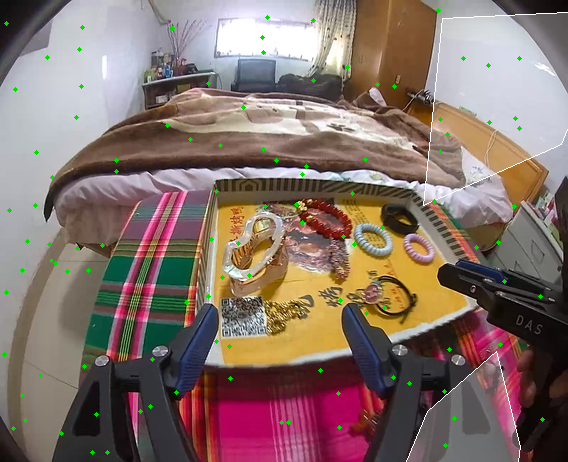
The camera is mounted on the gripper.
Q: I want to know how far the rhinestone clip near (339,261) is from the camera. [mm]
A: 230 millimetres.
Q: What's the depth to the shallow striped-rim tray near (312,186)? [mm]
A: 299 millimetres.
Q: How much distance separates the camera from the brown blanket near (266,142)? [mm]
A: 586 millimetres.
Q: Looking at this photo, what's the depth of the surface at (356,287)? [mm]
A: 210 millimetres.
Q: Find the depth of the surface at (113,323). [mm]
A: 152 millimetres.
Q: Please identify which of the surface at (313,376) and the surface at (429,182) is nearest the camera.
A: The surface at (313,376).
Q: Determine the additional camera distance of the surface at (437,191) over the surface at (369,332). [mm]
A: 481 millimetres.
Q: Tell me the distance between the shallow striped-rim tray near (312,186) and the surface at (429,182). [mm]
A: 595 millimetres.
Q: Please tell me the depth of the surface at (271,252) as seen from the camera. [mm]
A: 180 millimetres.
